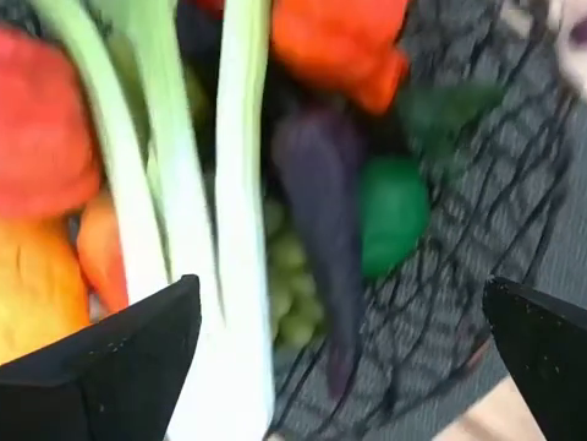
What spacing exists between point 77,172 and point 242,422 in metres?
0.132

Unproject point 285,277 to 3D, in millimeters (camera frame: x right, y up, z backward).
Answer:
(-4, -32, -227)

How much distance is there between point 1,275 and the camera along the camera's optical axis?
0.600ft

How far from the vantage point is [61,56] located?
0.512 ft

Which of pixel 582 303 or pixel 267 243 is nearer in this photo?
pixel 267 243

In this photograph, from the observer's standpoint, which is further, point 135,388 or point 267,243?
point 267,243

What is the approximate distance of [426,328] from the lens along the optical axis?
11.38 inches

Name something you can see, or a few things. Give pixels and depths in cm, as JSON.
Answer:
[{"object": "dark aubergine", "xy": [332, 195], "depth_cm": 18.6}]

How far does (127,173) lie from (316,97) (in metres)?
0.108

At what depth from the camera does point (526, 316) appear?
0.086 meters

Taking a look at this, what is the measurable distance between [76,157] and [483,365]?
0.314 metres

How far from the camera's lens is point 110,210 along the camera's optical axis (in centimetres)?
19.4

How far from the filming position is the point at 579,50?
0.255m

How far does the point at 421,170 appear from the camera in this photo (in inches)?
9.38

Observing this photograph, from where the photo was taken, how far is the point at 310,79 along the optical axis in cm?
20.2

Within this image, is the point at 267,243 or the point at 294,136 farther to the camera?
the point at 267,243

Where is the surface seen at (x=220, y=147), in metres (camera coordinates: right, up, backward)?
(-0.031, 0.031, -0.173)

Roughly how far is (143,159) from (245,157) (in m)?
0.042
